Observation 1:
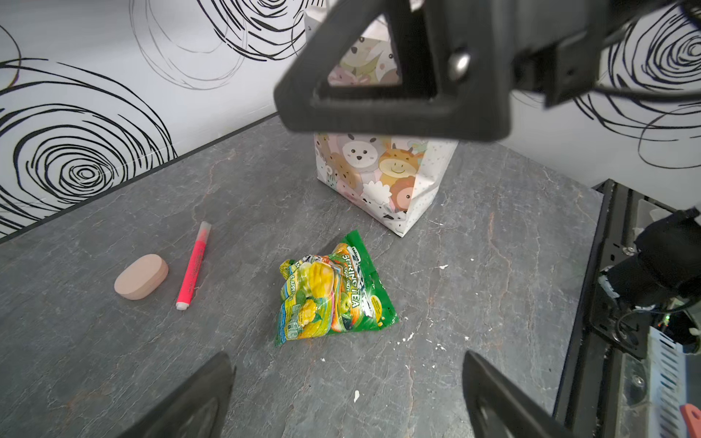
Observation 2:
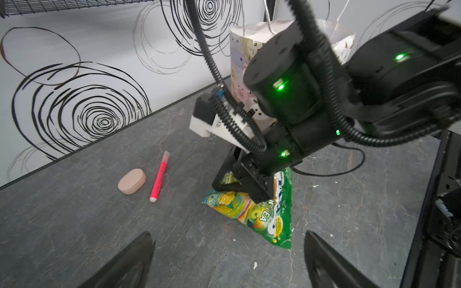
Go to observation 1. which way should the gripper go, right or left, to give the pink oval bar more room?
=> right
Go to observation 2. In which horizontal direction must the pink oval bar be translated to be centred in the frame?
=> right
